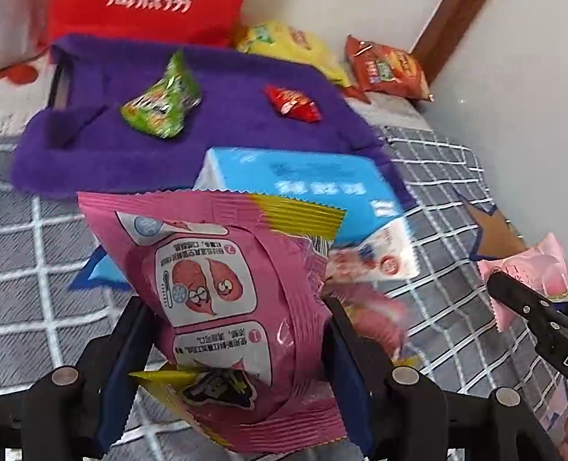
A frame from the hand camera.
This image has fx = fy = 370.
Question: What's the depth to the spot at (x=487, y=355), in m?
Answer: Roughly 0.312 meters

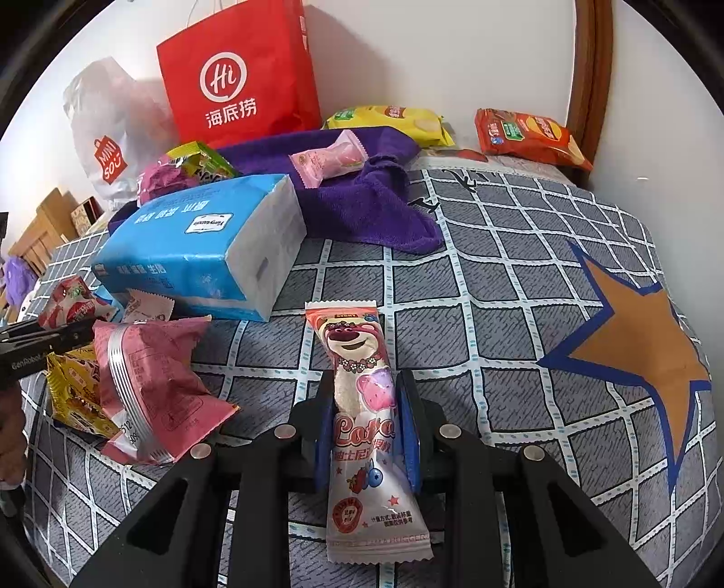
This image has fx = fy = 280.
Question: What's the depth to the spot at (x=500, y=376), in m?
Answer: Roughly 0.118 meters

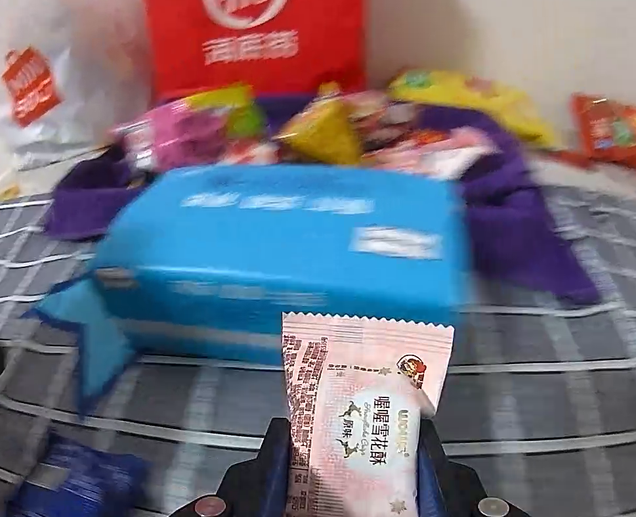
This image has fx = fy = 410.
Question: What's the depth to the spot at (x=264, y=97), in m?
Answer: Roughly 0.397 meters

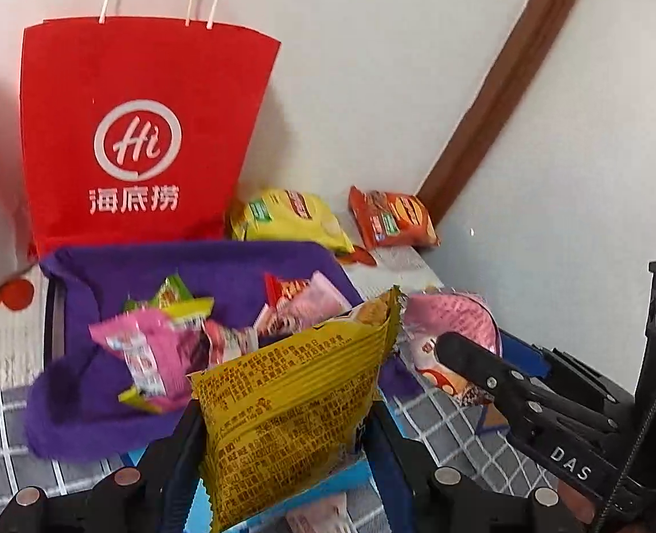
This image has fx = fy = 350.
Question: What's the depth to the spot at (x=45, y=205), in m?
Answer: Roughly 0.260 meters

